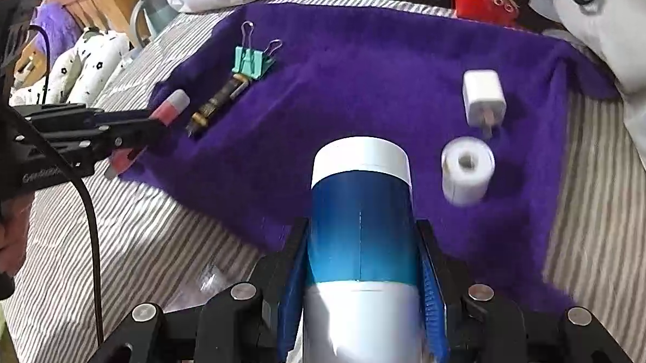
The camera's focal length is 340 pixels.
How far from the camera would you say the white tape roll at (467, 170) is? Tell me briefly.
It's 179 mm away.
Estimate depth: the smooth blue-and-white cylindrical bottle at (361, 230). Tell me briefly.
Around 93 mm.
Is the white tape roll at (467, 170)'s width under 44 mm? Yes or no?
yes
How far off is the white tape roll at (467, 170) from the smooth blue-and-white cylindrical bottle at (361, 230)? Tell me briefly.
I get 105 mm.
